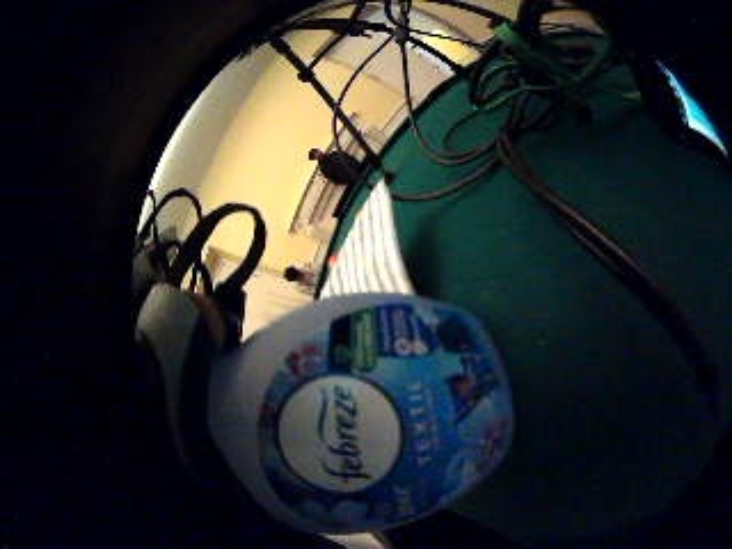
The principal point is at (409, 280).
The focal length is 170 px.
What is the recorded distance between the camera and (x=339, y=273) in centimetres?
16.7

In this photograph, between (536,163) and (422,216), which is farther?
(422,216)

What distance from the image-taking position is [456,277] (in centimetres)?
13.9

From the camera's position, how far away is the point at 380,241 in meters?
0.15

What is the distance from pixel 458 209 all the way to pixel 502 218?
0.06 meters

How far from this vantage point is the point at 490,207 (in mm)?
127

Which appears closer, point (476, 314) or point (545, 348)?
point (545, 348)

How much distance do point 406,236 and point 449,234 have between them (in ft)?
0.29

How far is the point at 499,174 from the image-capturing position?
0.12 meters

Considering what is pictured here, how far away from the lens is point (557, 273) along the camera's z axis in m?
0.07

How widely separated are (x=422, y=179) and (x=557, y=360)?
296mm

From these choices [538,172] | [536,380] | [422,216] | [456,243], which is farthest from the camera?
[422,216]

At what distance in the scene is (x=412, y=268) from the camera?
19.9 centimetres

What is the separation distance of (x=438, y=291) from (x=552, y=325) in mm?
97

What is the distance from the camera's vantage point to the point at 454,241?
0.505 ft

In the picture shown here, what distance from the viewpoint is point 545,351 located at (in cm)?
6.8

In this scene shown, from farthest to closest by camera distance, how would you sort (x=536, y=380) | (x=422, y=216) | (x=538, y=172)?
1. (x=422, y=216)
2. (x=538, y=172)
3. (x=536, y=380)

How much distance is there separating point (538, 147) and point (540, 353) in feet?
0.50

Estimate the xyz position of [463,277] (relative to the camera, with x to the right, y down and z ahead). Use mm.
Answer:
(42, -2, 133)

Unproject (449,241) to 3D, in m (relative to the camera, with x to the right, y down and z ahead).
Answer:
(0.037, -0.037, 0.159)

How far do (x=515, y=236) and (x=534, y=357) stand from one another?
3.00 inches

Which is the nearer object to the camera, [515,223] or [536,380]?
[536,380]

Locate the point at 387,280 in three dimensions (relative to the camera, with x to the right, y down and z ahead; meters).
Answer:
(-0.018, 0.000, 0.138)
